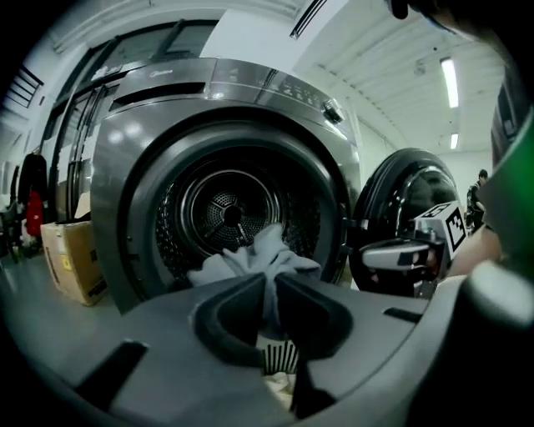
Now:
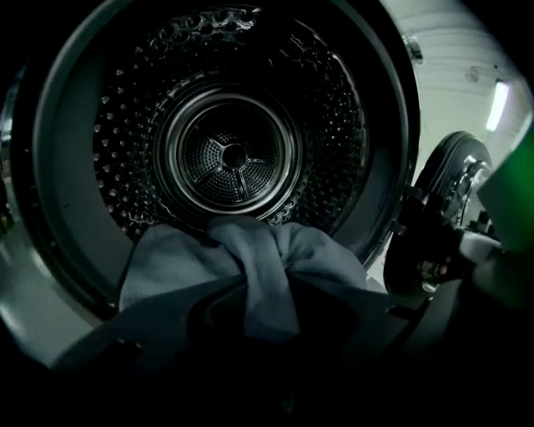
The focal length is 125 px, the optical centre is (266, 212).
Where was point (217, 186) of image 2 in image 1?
[222, 238]
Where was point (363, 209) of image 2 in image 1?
[321, 242]
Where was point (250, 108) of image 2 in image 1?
[239, 177]
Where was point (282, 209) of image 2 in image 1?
hidden
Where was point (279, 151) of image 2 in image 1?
[267, 204]
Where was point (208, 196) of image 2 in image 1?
[216, 247]
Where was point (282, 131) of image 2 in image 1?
[266, 188]
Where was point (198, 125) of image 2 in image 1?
[203, 194]
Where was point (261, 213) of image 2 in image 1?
hidden
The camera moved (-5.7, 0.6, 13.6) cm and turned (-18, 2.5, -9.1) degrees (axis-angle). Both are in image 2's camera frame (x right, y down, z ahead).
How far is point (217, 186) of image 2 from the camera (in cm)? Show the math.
Same point in image 1: (222, 238)
Lens distortion: small
Corrected for the turn = (222, 238) rotated by (18, -2.5, 9.1) degrees = (216, 191)
Parallax in y = 191 − 186 = 5 px, too small to triangulate
Depth ≈ 49.0 cm
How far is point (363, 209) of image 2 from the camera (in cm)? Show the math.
Same point in image 1: (321, 242)
Lens distortion: too large to triangulate
Depth ≈ 21.1 cm
